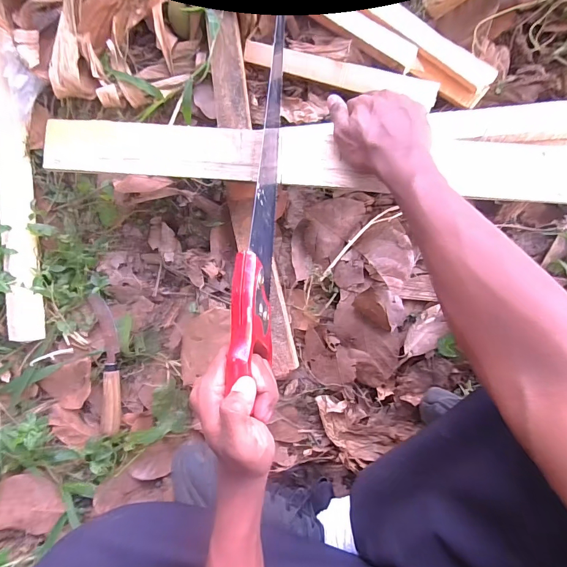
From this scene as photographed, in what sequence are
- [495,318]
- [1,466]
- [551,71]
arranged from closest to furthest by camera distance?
[495,318] < [551,71] < [1,466]

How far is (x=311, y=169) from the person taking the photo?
41.0cm

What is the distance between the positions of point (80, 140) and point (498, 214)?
19.21 inches

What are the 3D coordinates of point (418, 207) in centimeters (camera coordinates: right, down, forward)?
(11.3, -6.4, 31.0)

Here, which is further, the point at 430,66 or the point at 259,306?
the point at 430,66

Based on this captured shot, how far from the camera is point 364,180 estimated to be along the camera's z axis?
397 millimetres

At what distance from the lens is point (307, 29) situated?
0.466m

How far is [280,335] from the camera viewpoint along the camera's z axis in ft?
1.476

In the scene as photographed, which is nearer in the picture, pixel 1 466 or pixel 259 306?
pixel 259 306

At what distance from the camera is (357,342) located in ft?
1.473

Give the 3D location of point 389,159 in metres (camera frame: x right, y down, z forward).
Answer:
(0.100, -0.117, 0.349)

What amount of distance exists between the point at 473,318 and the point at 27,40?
586 millimetres

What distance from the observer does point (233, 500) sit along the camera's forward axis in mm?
290

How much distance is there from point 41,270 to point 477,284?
52.6 cm

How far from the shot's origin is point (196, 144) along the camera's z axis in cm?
41.4

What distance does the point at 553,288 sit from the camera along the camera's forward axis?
230 mm

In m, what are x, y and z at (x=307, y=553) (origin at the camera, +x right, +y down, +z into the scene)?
(0.025, 0.275, 0.376)

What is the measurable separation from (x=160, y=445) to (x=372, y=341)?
321 millimetres

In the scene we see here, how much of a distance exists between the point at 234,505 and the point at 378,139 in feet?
1.149

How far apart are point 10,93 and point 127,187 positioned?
0.660 ft

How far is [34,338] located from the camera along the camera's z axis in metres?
0.509

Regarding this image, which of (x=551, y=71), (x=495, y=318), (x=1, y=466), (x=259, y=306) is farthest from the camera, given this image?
(x=1, y=466)
